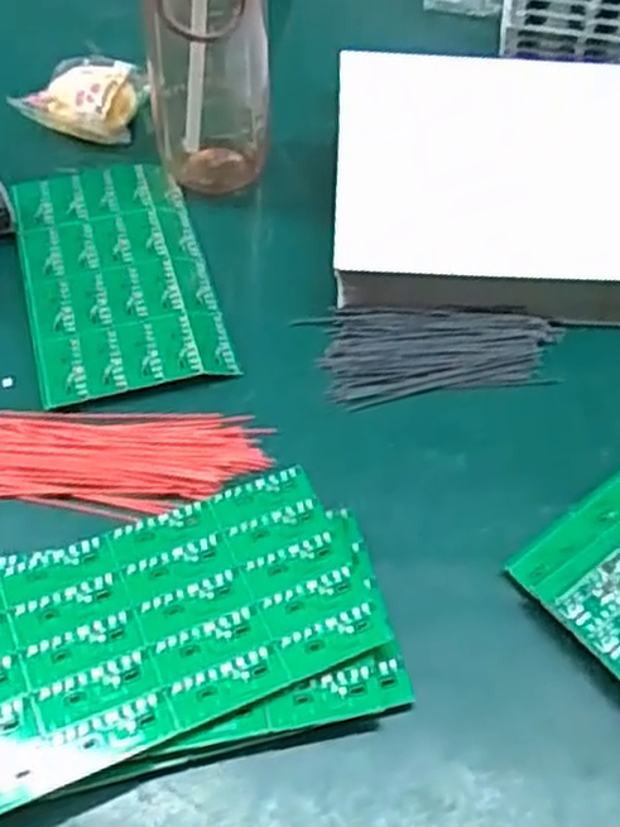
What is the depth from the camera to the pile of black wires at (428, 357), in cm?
53.4
